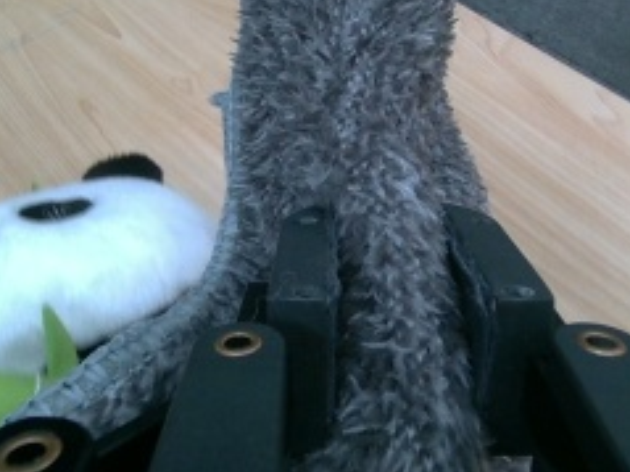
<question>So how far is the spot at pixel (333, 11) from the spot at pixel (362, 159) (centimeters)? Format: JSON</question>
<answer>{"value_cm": 3.3}</answer>
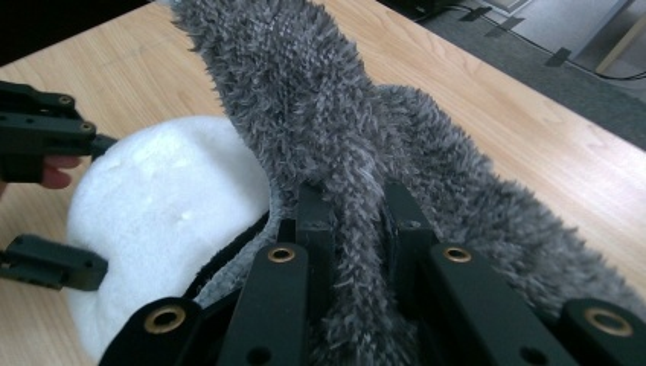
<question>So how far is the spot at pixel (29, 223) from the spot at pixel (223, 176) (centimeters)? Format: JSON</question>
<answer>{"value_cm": 22.5}</answer>
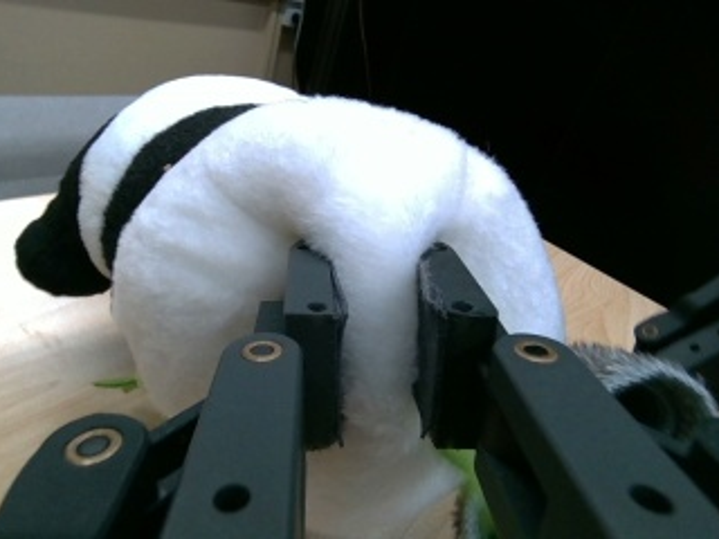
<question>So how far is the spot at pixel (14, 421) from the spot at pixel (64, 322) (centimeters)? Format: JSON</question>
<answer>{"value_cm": 7.0}</answer>
